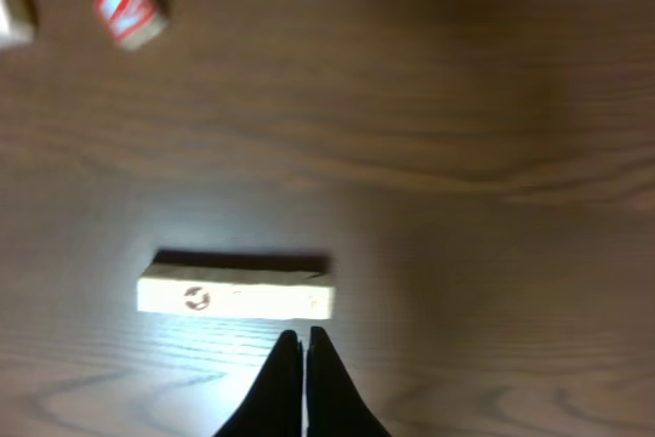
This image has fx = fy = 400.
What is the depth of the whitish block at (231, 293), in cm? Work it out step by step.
Actual size ≈ 15.5 cm
Endpoints: (137, 289), (332, 298)
Size in the image = √((332 − 137)² + (298 − 289)²) = 195 px
Distance from the camera = focal length × actual size ÷ size in the image = 400 × 15.5 ÷ 195 = 31.8 cm
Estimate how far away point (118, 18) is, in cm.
25.2
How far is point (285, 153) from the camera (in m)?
0.321
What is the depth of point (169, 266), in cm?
33.3
